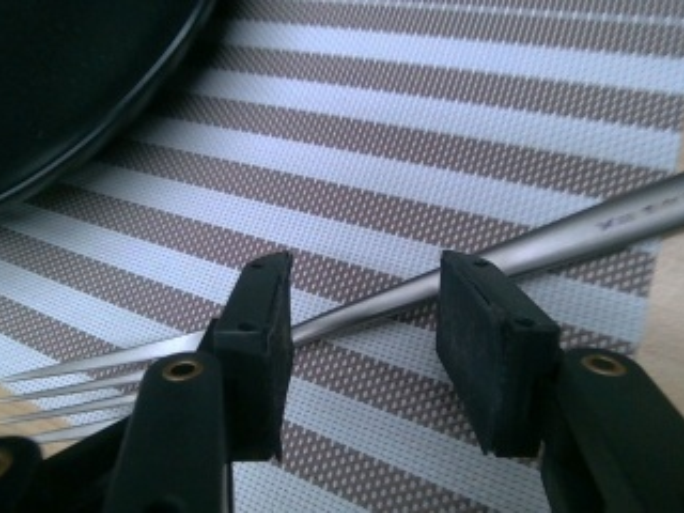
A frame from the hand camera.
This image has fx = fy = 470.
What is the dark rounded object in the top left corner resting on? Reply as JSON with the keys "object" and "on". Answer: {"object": "dark rounded object", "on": "striped woven placemat"}
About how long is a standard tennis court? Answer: About 23.8 metres (78 feet)
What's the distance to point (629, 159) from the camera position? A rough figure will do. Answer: 5 inches.
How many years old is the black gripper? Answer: I can't tell the gripper's age from a photo.
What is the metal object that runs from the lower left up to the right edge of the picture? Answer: A metal fork
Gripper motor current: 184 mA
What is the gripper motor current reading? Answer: The gripper motor current is 184 mA.
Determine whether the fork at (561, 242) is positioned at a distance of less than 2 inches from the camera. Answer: No.
